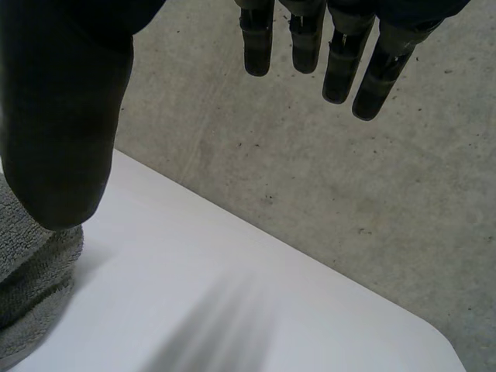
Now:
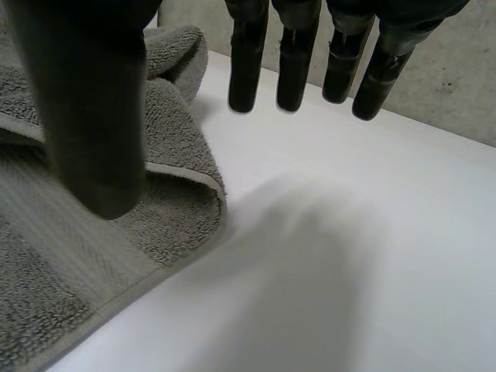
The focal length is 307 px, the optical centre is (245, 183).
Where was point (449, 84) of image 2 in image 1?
[270, 197]
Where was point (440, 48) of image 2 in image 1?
[264, 168]
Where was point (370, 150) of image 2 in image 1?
[193, 263]
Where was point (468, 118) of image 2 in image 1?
[283, 225]
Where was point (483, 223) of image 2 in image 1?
[265, 340]
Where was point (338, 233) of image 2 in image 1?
out of view
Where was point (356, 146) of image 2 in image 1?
[182, 259]
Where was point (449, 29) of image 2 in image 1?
[270, 155]
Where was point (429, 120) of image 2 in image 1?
[256, 223]
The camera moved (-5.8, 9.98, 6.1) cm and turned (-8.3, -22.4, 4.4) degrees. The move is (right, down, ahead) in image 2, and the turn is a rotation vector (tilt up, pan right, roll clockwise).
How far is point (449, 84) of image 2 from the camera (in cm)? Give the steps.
Same point in image 1: (270, 197)
Lens distortion: small
Without the rotation = (270, 197) rotated by (8.3, 22.4, -4.4) degrees = (402, 144)
Parallax in y = 144 - 84 = 60 px
Pixels from centre = 144 - 183 = -39 px
Depth = (focal length * move down - pixels from centre * move ahead) / parallax = (307 * 9.98 - (-39) * 6.1) / 60 = (3063.86 - (-237.9)) / 60 = 3301.76 / 60 = 55.0 cm
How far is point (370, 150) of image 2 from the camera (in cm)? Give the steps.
Same point in image 1: (193, 263)
Lens distortion: small
Without the rotation = (193, 263) rotated by (8.3, 22.4, -4.4) degrees = (319, 216)
Parallax in y = 216 - 150 = 66 px
Pixels from centre = 216 - 183 = 33 px
Depth = (focal length * move down - pixels from centre * move ahead) / parallax = (307 * 9.98 - 33 * 6.1) / 66 = (3063.86 - 201.3) / 66 = 2862.56 / 66 = 43.4 cm
